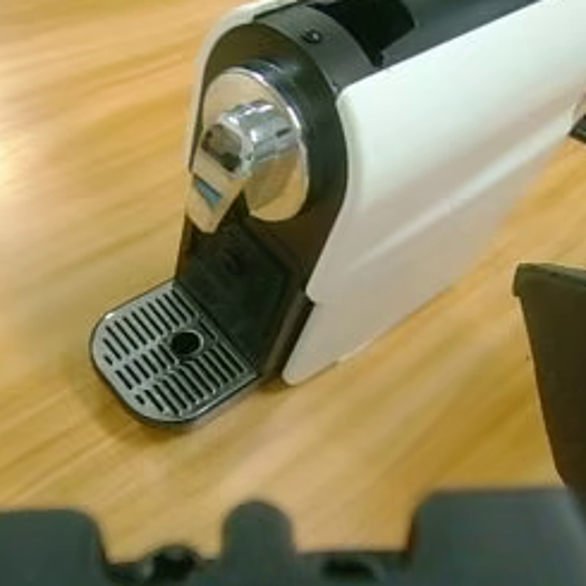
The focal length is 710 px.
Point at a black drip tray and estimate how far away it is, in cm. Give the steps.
Location: (168, 362)
Opposite edges: (121, 307), (212, 412)
Span in pixels = √((212 − 121)² + (412 − 307)²) = 139 px
Actual span ≈ 8.3 cm
Depth = focal length × actual span / span in pixels = 710 × 8.3 / 139 = 42.4 cm
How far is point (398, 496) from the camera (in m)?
0.42
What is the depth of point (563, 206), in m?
0.58
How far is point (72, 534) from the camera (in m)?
0.06
